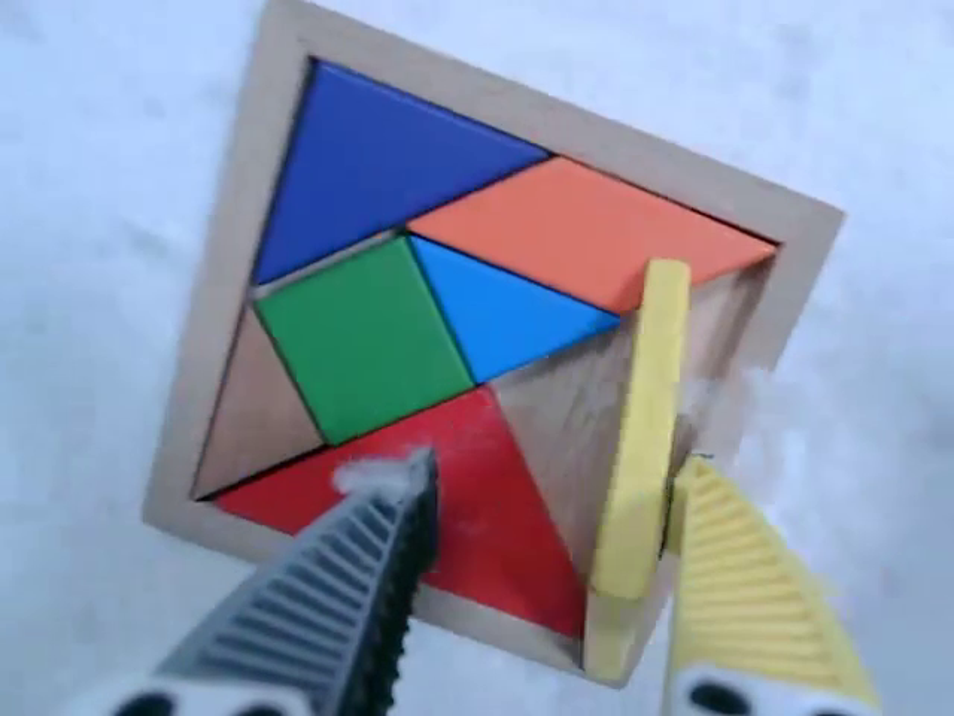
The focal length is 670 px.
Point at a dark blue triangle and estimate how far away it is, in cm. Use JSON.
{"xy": [374, 157], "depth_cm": 14.1}
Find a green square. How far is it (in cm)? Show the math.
Position in the image: (365, 336)
Edge pixels: (328, 266), (400, 418)
Size in pixels = sqrt((400 - 328)^2 + (418 - 266)^2) = 168 px
Real size ≈ 3.7 cm
Distance = focal length * real size / size in pixels = 670 * 3.7 / 168 = 14.8 cm
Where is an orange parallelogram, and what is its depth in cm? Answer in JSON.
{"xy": [582, 224], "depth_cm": 14.2}
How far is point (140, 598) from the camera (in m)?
0.173
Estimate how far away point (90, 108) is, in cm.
15.0
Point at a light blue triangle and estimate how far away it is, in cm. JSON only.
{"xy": [500, 313], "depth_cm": 14.5}
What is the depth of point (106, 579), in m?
0.172
